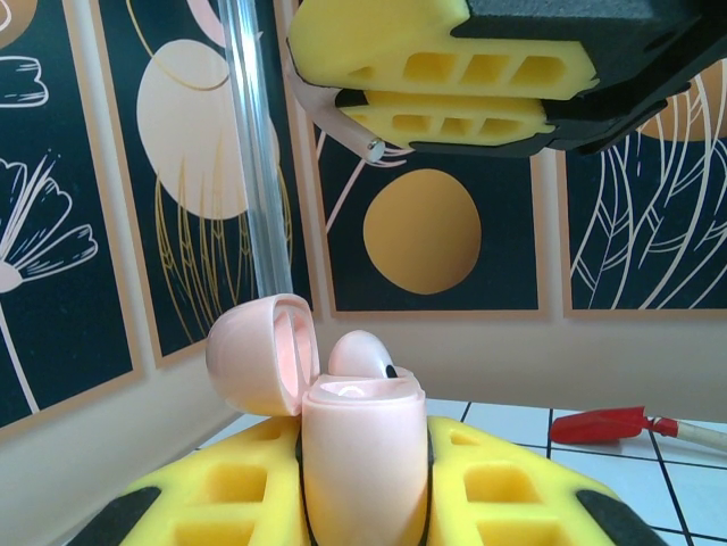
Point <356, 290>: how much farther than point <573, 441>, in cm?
Along the viewing axis, point <356, 290> lies beyond point <573, 441> by 23.8 cm.
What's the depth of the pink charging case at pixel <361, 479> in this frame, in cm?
Measured from the camera, the pink charging case at pixel <361, 479> is 6.4 cm away.
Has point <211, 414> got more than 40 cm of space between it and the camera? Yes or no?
yes
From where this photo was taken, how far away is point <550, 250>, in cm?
The camera is separated from point <550, 250> by 58.6 cm.
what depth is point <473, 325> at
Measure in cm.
Point <473, 325> appears at a camera distance of 64.3 cm.
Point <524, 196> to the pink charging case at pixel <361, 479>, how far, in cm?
The 3D distance between point <524, 196> and the pink charging case at pixel <361, 479> comes to 58.0 cm.
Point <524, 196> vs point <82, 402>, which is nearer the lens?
In the depth comparison of point <524, 196> and point <82, 402>, the closer one is point <82, 402>.
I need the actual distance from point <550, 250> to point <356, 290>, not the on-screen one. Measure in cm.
The vector from point <550, 250> to point <356, 290> has a length of 29.0 cm.
